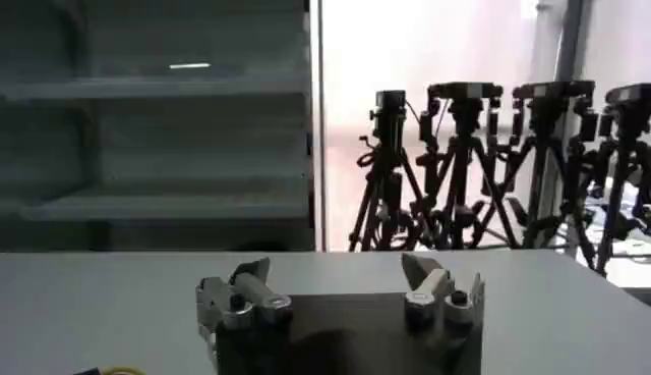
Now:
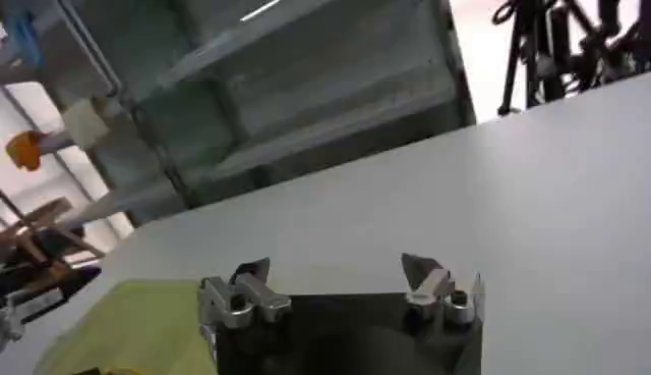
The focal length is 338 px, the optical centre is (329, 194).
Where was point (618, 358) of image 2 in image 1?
out of view
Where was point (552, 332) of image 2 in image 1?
out of view
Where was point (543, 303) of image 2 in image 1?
out of view
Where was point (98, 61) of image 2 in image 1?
out of view
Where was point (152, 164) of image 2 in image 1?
out of view
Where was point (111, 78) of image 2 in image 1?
out of view
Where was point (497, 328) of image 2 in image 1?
out of view
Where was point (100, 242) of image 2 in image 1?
out of view
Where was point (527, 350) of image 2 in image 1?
out of view
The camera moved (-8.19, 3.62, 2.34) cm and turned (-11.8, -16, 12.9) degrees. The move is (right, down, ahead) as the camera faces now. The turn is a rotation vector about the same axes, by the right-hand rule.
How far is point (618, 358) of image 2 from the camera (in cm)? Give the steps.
Same point in image 1: out of view, so can't triangulate
Depth ≈ 19.0 cm
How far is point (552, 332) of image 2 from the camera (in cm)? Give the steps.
Same point in image 1: out of view, so can't triangulate
Depth ≈ 21.6 cm
